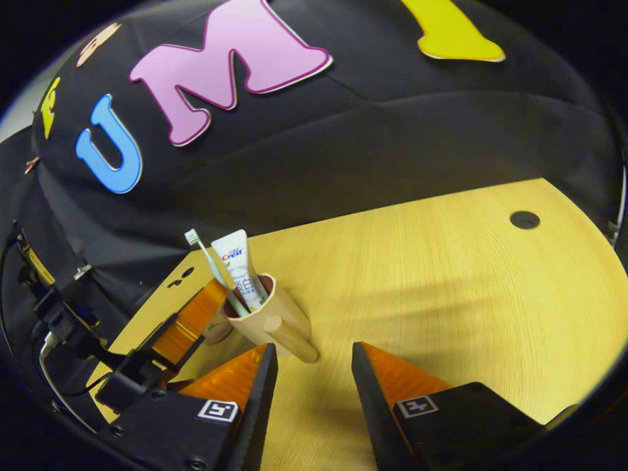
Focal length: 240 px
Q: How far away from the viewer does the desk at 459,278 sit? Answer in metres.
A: Approx. 0.248 metres.
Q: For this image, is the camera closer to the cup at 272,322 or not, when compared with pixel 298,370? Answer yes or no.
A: Yes.
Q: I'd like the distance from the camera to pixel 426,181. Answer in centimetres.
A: Approx. 39.0 centimetres.
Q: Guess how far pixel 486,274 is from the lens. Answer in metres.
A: Approx. 0.230 metres.
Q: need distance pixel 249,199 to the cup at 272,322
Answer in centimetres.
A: Approx. 36.8 centimetres.
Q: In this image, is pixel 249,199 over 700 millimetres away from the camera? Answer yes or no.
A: No.
